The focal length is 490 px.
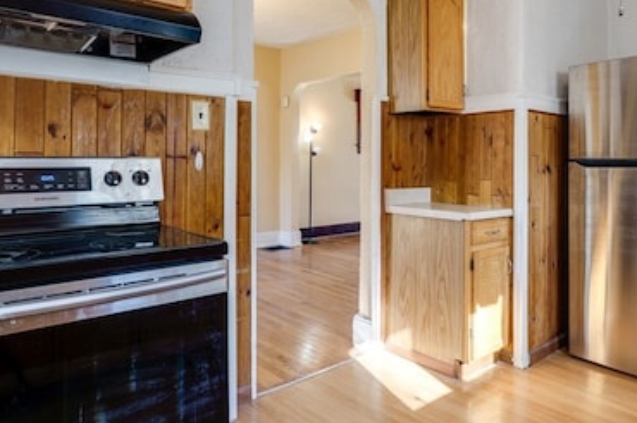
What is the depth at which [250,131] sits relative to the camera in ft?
7.79

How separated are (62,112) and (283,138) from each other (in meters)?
4.93

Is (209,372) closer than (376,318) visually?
Yes

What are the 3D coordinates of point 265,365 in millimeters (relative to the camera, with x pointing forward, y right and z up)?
(2894, -281, -847)

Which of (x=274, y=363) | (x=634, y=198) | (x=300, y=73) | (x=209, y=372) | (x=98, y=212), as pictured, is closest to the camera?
(x=209, y=372)

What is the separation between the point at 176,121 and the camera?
205 cm

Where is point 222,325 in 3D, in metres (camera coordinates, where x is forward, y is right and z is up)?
(1.57, -0.28, -0.34)

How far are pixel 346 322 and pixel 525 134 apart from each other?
6.00 feet

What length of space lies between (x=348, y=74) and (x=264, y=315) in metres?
3.14

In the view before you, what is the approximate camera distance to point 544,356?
9.53 ft

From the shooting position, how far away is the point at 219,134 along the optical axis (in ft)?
7.16

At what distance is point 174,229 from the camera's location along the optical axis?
1849 mm

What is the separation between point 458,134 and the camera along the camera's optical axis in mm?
3031

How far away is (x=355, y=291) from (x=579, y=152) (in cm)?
235

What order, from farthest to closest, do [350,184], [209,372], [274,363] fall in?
[350,184]
[274,363]
[209,372]

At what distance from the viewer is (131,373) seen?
1407mm

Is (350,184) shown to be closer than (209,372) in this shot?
No

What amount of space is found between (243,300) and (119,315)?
1.09m

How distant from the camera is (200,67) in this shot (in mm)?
2084

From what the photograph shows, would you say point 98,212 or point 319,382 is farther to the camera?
point 319,382

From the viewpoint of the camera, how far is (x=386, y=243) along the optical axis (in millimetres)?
3073

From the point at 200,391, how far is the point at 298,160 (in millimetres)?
5360

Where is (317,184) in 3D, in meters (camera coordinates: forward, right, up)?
(7.29, 0.01, 0.42)
